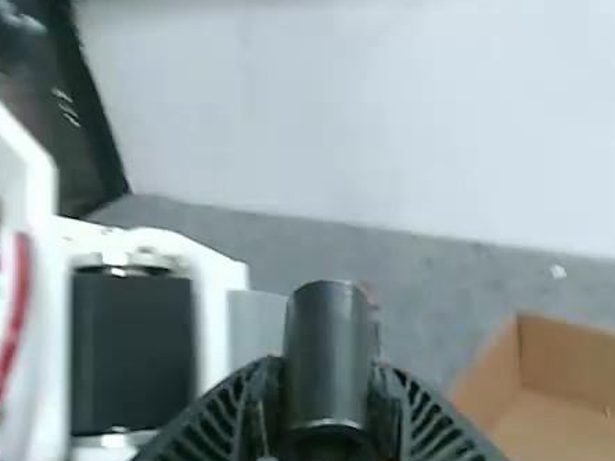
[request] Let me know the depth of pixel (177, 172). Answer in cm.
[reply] 75.1 centimetres
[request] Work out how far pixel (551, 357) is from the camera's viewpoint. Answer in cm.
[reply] 32.9 centimetres
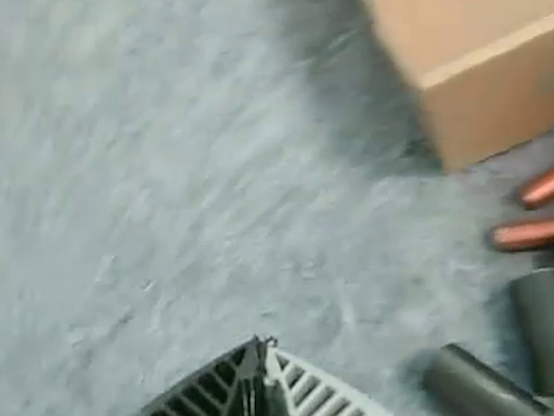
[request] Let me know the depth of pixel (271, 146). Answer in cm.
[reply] 26.6 centimetres
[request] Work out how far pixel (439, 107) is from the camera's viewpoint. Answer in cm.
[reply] 19.4 centimetres
